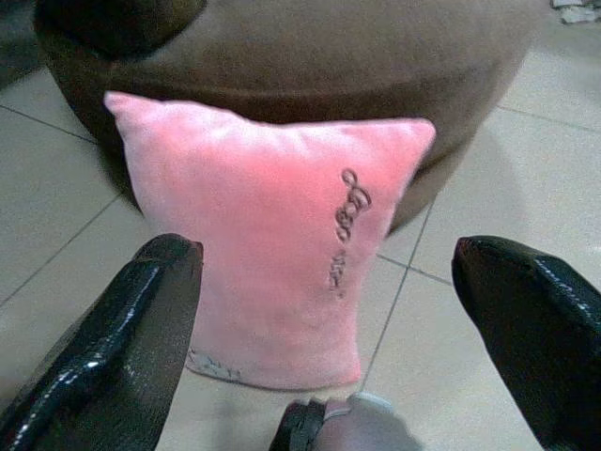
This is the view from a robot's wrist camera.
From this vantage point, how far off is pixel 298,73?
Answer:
about 0.378 m
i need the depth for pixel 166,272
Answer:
about 0.075 m
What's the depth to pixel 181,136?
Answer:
about 0.321 m
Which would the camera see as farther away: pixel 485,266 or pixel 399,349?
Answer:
pixel 399,349
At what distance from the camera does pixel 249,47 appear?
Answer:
about 0.383 m
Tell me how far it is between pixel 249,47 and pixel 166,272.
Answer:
about 0.361 m
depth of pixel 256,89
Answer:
about 0.380 m
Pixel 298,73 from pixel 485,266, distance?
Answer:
about 0.333 m
